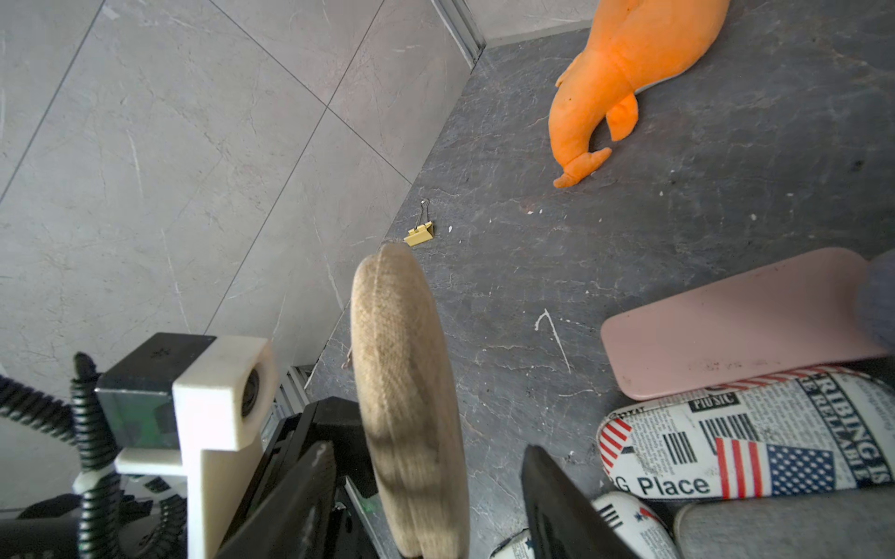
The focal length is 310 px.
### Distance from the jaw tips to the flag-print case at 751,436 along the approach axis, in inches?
3.0 in

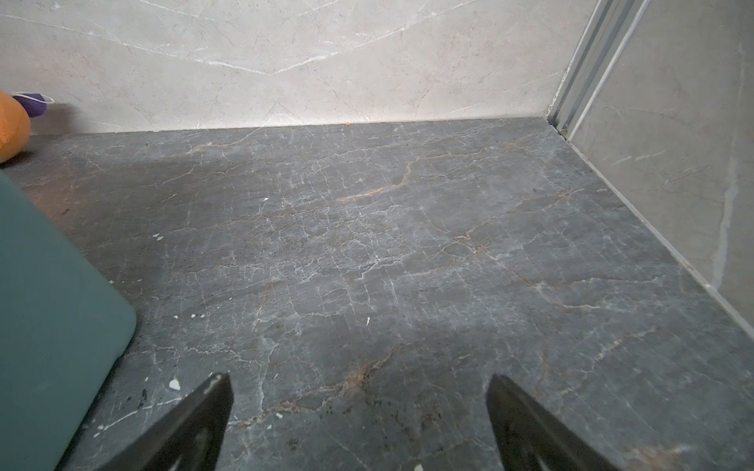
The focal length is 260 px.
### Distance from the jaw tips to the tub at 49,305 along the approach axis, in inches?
1.9 in

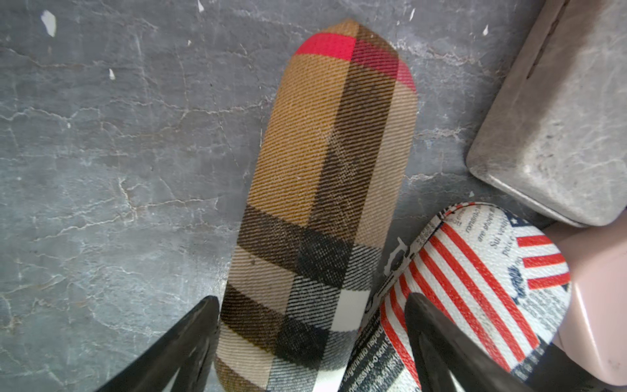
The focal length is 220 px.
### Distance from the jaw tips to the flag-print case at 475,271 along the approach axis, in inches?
0.2 in

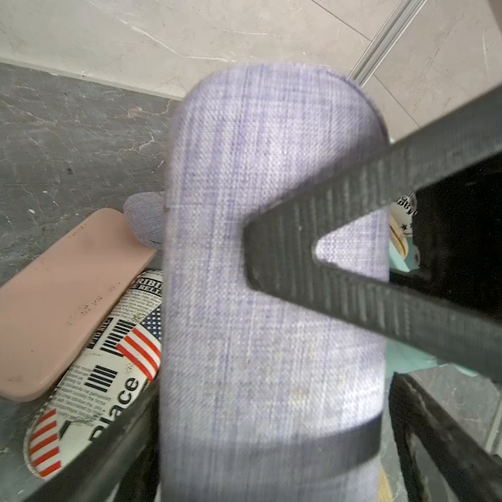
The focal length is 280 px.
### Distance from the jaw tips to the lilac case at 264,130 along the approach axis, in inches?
0.2 in

